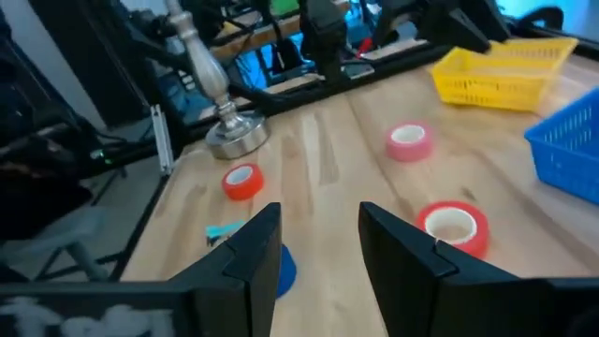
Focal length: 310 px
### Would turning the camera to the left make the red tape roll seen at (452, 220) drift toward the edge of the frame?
yes

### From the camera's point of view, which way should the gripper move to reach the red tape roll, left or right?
right

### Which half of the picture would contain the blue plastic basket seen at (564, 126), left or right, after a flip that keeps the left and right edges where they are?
right

